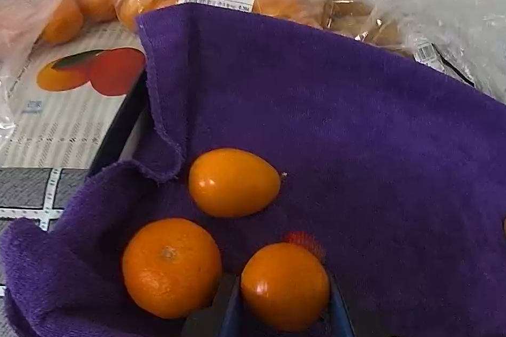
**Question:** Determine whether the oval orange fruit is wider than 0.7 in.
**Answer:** Yep

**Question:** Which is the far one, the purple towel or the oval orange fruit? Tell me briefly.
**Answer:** The purple towel is the farther one.

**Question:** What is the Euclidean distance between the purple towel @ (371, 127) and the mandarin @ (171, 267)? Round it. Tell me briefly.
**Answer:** Looks like 6 in.

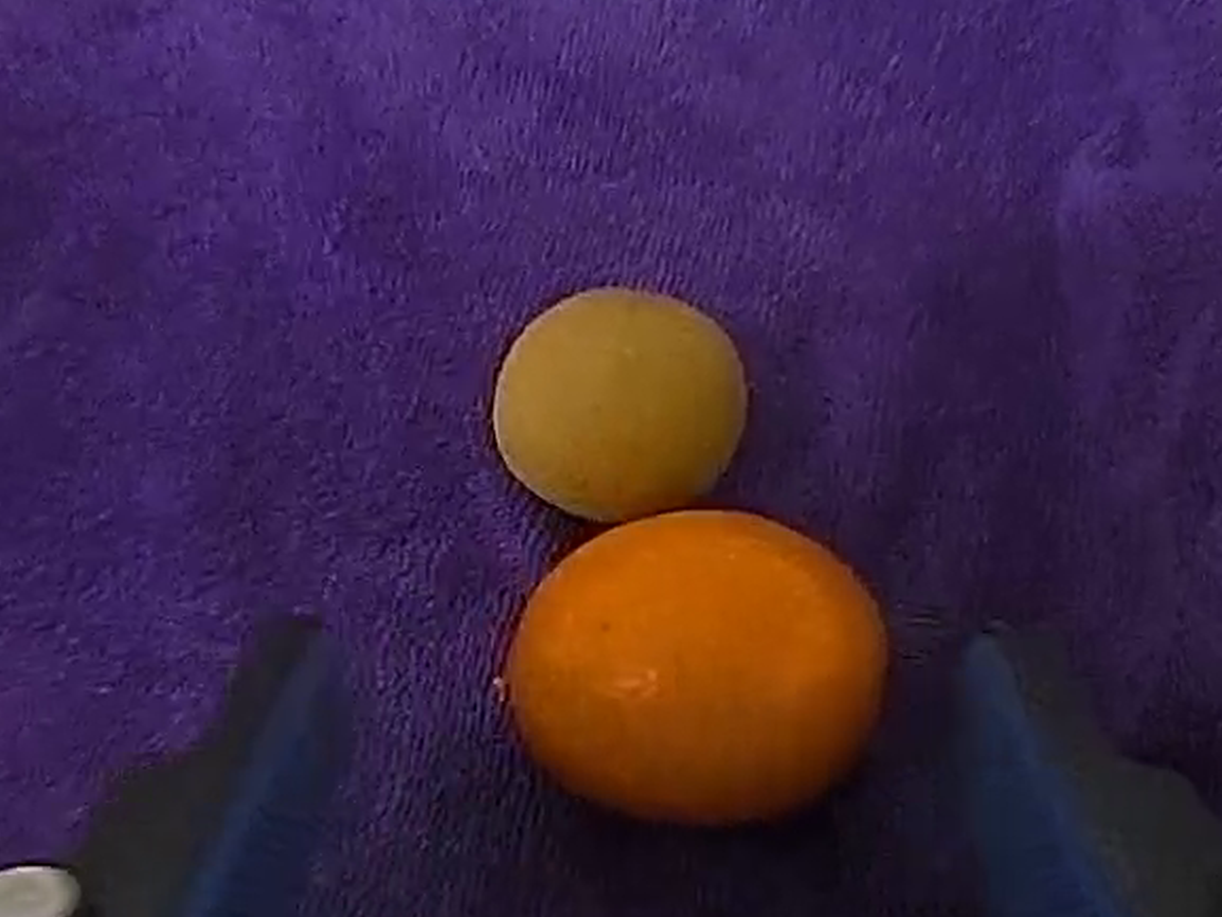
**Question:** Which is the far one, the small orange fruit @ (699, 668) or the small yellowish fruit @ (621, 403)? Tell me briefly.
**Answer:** The small yellowish fruit is the farther one.

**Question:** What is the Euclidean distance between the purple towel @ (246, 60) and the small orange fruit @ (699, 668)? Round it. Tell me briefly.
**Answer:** Looks like 5 in.

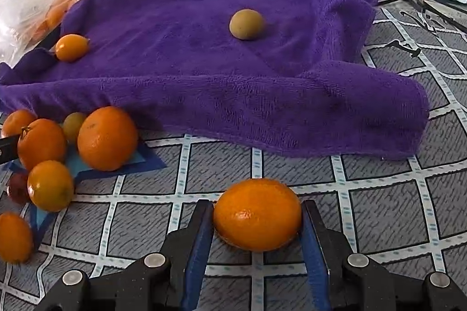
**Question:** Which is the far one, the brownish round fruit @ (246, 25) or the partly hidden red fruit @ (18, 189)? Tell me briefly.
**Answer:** The brownish round fruit is the farther one.

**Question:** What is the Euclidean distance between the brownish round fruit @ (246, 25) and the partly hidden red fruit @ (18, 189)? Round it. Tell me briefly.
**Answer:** Looks like 8 in.

